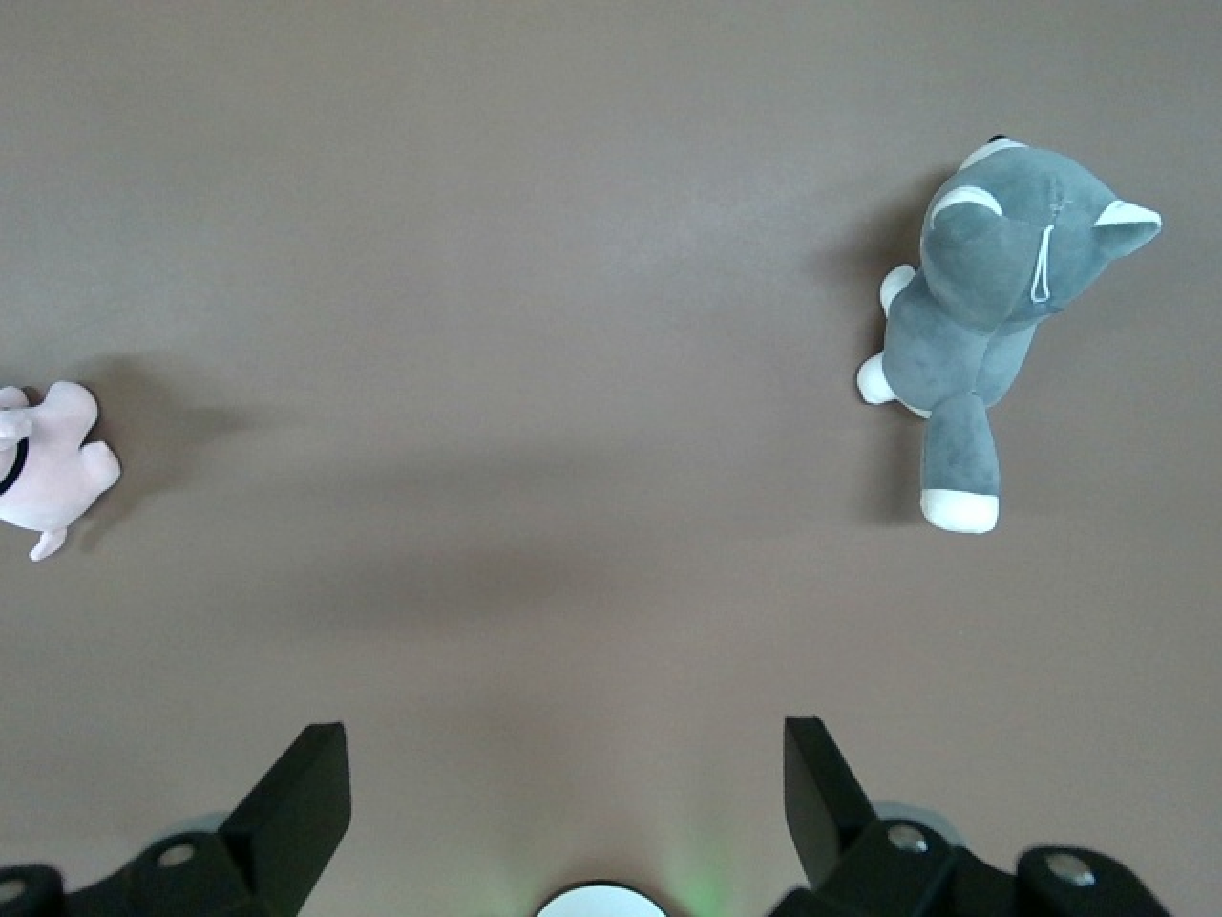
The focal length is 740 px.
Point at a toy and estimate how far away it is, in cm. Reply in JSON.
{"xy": [58, 476], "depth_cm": 58.2}
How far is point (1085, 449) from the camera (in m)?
0.622
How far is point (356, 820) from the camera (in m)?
0.694
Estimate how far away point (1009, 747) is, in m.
0.673
